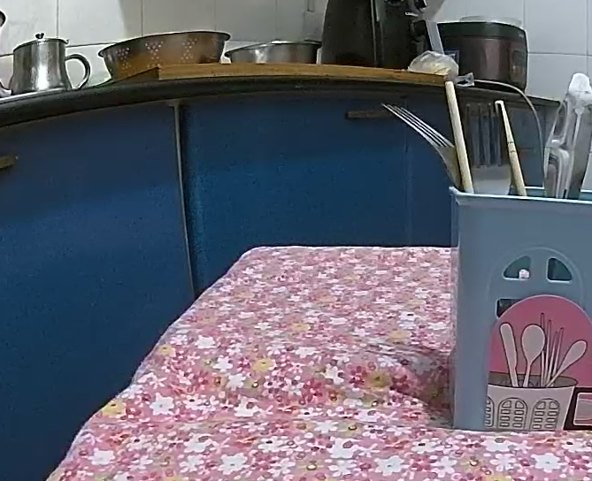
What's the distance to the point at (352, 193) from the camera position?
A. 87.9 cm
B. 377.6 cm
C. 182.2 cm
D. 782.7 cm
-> A
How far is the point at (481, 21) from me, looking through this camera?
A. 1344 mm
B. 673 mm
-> A
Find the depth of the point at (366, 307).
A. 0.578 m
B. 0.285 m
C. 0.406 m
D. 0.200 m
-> C
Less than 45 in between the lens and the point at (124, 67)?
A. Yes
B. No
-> A
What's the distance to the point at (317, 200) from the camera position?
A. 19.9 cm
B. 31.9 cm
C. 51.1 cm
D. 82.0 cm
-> D
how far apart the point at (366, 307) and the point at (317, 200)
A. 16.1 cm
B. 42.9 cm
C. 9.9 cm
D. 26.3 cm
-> B
